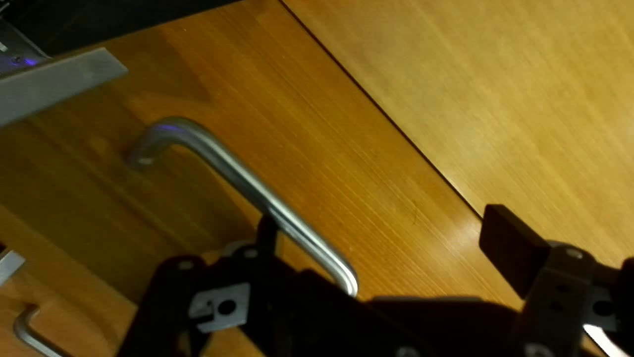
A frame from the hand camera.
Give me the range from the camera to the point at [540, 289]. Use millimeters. 91 millimeters
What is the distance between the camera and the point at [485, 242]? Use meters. 0.158 meters
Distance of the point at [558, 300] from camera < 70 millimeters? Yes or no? no
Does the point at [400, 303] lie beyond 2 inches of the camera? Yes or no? yes
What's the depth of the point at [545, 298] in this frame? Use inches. 3.4 inches
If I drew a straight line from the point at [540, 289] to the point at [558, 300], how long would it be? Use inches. 0.2 inches
